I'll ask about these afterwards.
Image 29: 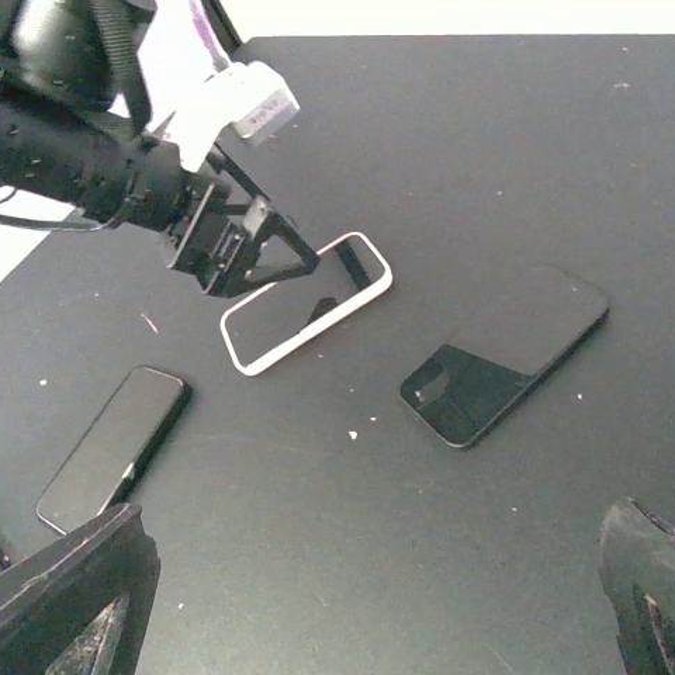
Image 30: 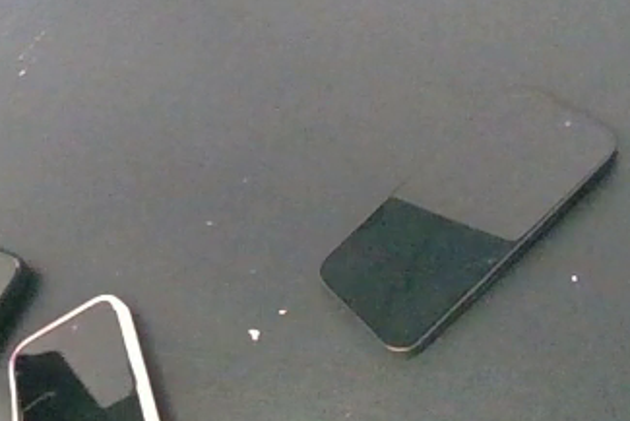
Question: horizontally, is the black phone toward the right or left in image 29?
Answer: left

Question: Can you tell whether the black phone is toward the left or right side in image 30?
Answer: right

